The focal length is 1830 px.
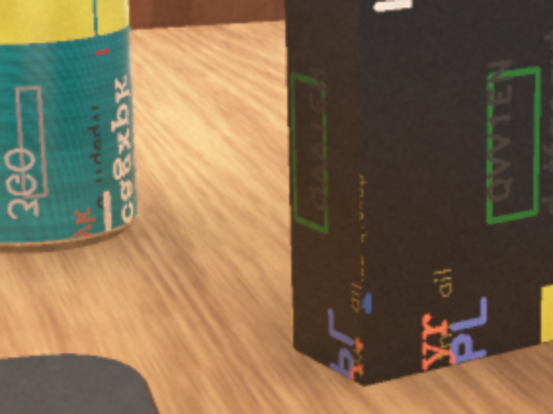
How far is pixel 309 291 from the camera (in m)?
0.523

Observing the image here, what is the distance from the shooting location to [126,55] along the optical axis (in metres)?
0.650

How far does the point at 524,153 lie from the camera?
0.517 meters

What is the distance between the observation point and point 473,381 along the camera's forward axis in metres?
0.508

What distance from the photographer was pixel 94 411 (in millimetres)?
467

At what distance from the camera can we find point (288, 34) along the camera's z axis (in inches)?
20.13
